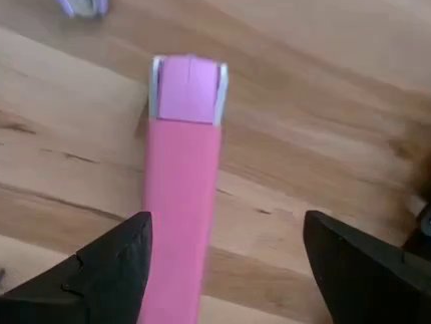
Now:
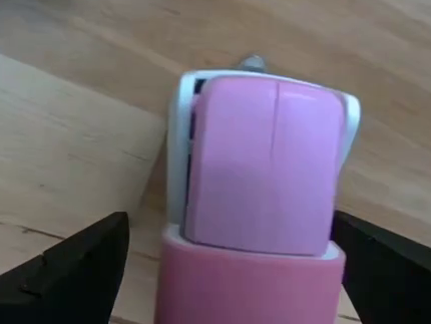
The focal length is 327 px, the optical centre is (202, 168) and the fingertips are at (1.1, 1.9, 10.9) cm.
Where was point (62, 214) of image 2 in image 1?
[90, 144]
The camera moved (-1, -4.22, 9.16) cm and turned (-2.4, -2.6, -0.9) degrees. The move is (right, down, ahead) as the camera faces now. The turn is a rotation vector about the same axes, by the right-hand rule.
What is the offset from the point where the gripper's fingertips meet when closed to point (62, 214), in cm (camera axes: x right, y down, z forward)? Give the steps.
Same point in image 1: (90, 144)
Lens distortion: small
With the camera's turn undone = (90, 144) rotated by (2.4, 2.6, 0.9) degrees = (106, 129)
Parallax in y = 129 − 214 = -85 px
Pixels from centre = 129 − 168 = -39 px
Depth = (focal length × move down − pixels from centre × move ahead) ÷ parallax = (327 × (-4.22) − (-39) × 9.16) ÷ (-85) = (-1379.94 − (-357.24)) ÷ (-85) = -1022.7 ÷ (-85) = 12.0 cm
Right of the camera = (x − centre x) × depth ÷ focal length = (62 − 202) × 12.0 ÷ 327 = -5.1 cm
Down from the camera = (y − centre y) × depth ÷ focal length = (214 − 168) × 12.0 ÷ 327 = 1.7 cm
From the fingertips = (right, down, depth) − fingertips = (-5.1, 1.7, 12.0) − (1.1, 1.9, 10.9) = (-6.2, -0.2, 1.1) cm
Would closing now pinch that exact spot? no
